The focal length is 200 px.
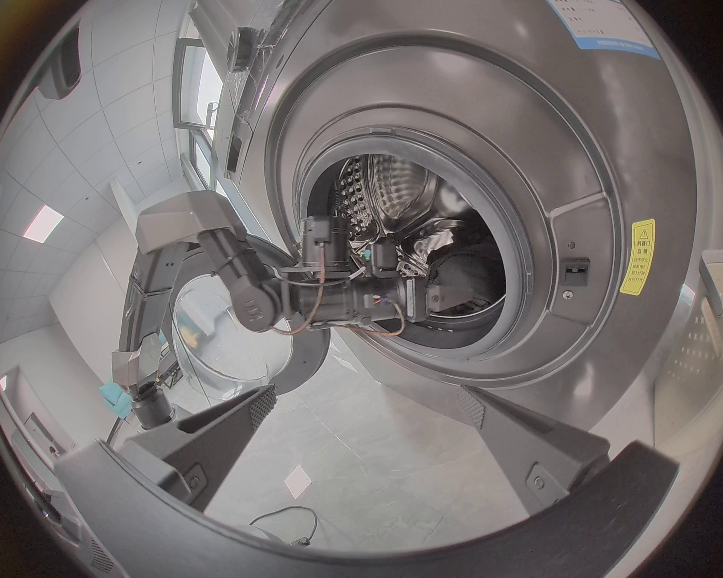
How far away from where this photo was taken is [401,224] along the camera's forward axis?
0.531 m

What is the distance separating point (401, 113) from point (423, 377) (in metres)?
0.407

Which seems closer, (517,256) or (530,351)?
(517,256)

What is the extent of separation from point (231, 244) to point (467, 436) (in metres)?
0.613

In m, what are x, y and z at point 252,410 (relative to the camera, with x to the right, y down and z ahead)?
(-0.049, 0.055, 0.072)

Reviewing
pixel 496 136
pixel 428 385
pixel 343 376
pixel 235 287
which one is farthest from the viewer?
pixel 343 376

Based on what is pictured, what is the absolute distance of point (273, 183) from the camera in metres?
0.264

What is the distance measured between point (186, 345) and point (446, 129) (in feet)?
2.011

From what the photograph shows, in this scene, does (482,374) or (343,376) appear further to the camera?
(343,376)

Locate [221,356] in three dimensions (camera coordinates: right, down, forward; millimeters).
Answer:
(-347, 168, 403)

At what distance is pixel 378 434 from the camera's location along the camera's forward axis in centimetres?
49.3

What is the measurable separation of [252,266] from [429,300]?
211mm

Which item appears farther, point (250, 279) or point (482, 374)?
point (482, 374)

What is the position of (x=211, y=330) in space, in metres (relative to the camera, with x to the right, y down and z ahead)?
(-0.344, 0.097, 0.372)

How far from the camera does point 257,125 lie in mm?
185

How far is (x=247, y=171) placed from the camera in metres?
0.278

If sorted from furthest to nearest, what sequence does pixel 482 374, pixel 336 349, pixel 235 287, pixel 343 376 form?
pixel 336 349 → pixel 343 376 → pixel 482 374 → pixel 235 287

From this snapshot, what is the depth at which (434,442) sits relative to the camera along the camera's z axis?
401 mm

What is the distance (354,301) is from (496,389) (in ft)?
0.790

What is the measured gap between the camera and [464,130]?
9.4cm

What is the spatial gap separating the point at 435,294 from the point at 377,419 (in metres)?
0.511

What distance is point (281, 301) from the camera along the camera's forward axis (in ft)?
0.692

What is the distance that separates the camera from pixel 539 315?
0.133 metres
